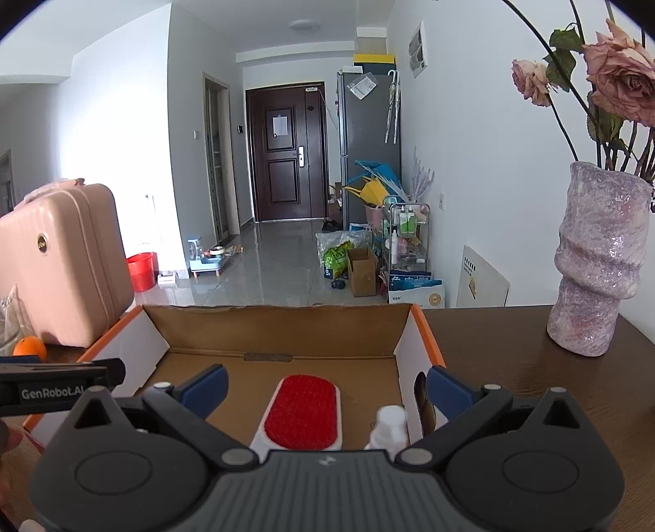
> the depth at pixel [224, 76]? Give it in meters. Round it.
Close to 3.0m.
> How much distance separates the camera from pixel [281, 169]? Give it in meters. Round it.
Close to 4.2m.
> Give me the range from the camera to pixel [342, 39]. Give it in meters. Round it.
Maybe 3.0m.
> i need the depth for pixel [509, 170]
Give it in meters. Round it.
Looks like 0.8m.
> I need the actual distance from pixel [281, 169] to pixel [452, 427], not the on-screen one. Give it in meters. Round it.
approx 4.6m
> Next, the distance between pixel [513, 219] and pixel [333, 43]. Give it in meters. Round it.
About 4.0m, straight-line.
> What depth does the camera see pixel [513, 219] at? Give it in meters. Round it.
0.8m or so.
